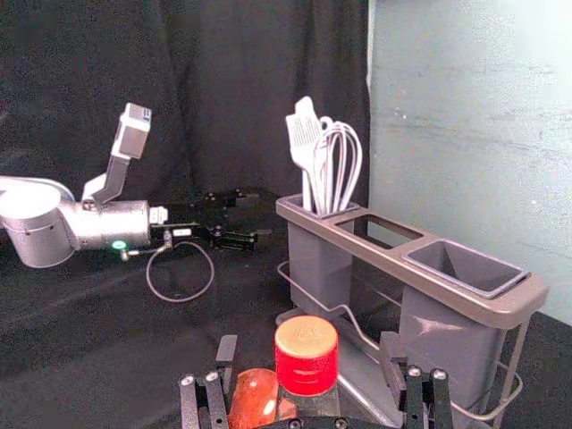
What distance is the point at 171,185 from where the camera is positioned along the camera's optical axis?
0.852m

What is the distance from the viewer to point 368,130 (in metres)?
0.959

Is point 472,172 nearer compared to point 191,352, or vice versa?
point 191,352

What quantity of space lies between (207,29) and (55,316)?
0.644 m

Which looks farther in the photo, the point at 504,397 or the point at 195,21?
the point at 195,21

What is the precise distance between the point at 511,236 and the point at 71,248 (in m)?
0.795

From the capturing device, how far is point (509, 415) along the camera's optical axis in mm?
316

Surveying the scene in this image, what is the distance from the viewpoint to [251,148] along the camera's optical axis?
3.029 ft

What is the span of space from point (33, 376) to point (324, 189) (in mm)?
359

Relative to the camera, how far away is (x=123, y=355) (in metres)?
0.389

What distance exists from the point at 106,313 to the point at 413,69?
79.9 cm

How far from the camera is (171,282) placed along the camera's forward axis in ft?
1.701

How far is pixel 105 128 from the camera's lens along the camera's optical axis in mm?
755

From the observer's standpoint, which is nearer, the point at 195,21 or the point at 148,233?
the point at 148,233

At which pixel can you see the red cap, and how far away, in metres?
(306,358), 0.148 metres

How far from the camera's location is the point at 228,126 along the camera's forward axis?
34.58 inches

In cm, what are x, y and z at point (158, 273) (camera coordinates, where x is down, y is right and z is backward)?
(9.1, -19.6, -54.3)

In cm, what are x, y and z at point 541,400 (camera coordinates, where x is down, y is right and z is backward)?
(17.4, 23.9, -32.7)
